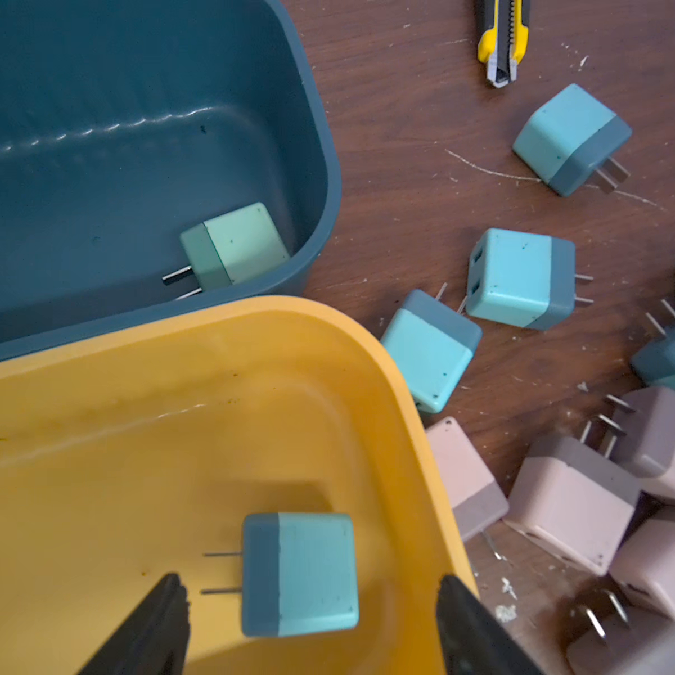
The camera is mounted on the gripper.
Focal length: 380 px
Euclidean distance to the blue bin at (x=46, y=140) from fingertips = 269 millimeters
